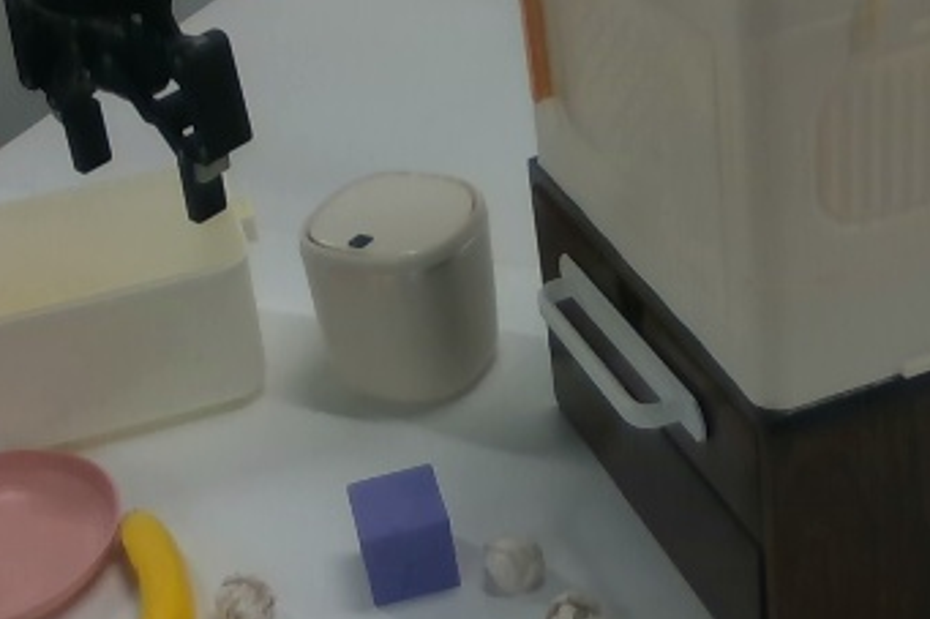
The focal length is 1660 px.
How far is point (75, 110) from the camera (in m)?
0.880
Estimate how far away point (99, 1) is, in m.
0.778
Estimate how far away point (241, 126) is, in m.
0.813
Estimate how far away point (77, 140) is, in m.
0.888
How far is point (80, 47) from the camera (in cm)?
82.3
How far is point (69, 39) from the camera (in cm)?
82.2
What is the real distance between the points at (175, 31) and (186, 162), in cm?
6.4
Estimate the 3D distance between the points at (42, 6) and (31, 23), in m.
0.067
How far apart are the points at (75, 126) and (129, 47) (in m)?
0.093
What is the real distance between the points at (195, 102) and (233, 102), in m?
0.021
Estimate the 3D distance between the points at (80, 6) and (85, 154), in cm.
13.1
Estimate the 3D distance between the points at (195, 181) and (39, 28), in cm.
11.8
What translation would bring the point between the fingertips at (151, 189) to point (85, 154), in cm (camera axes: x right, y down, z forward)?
-3.8, -2.1, 1.4
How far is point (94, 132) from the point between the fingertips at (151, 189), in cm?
4.9
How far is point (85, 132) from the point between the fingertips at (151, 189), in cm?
5.0
